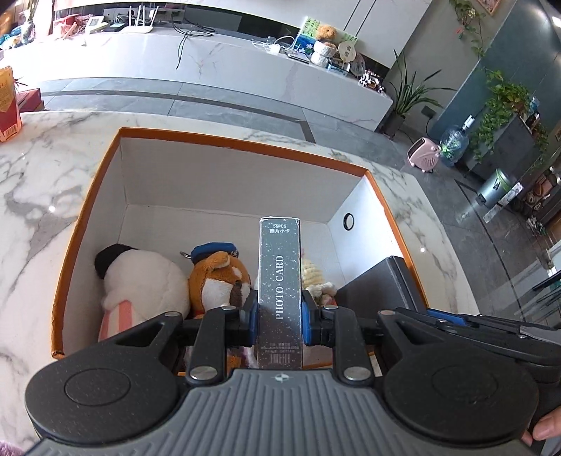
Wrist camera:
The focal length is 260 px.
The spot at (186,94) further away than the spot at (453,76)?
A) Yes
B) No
B
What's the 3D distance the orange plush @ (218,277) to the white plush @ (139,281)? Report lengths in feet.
0.2 feet
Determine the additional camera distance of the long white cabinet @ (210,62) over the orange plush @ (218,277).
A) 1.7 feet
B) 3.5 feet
B
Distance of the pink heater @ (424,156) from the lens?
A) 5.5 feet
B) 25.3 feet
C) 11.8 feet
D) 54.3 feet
A
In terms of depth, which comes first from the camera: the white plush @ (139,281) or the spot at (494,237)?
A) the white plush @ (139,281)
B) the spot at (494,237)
A
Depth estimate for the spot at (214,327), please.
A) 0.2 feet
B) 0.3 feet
B
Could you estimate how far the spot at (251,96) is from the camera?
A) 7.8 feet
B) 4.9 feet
B
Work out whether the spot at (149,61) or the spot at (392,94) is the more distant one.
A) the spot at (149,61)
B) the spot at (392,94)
B
